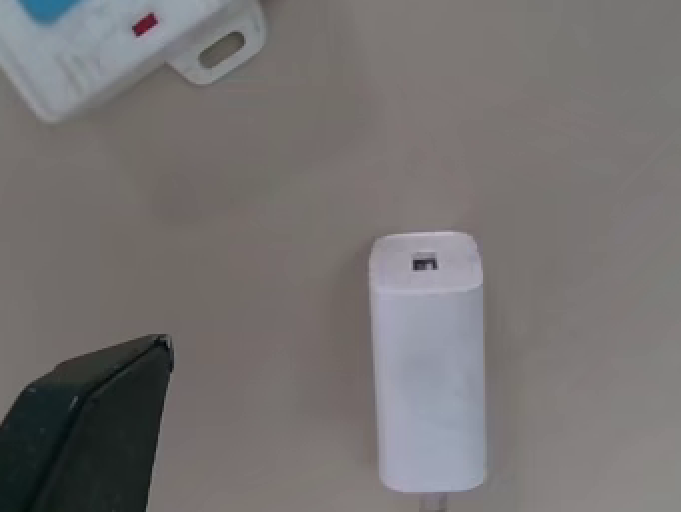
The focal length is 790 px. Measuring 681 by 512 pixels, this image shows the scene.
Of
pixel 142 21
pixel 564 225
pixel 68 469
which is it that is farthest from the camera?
pixel 564 225

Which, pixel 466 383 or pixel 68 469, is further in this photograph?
pixel 466 383

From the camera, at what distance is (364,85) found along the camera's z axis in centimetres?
16.5

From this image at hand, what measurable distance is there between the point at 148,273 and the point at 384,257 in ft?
0.189

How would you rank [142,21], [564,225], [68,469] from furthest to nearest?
[564,225], [142,21], [68,469]

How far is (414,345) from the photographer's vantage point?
0.149m

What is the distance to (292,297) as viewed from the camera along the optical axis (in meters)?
0.182

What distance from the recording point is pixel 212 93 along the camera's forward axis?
0.543 ft

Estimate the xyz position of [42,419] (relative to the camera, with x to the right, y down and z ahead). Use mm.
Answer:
(-28, 15, 73)

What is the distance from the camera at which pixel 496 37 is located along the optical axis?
0.160 meters

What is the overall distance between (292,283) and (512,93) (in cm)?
6.3

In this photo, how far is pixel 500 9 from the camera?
158mm

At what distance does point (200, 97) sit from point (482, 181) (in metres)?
0.062

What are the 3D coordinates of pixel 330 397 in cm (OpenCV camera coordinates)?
(-0.2, 3.4, 18.9)

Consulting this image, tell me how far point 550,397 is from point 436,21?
0.090m

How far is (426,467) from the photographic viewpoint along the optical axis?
0.156m

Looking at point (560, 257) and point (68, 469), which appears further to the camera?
point (560, 257)

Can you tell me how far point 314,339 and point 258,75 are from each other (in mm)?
61

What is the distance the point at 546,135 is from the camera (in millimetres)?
167

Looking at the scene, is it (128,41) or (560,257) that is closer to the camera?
(128,41)

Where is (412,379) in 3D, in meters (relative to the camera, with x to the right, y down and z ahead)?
(0.014, 0.024, 0.152)

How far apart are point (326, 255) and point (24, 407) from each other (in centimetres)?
10.8

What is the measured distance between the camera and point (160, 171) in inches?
6.81
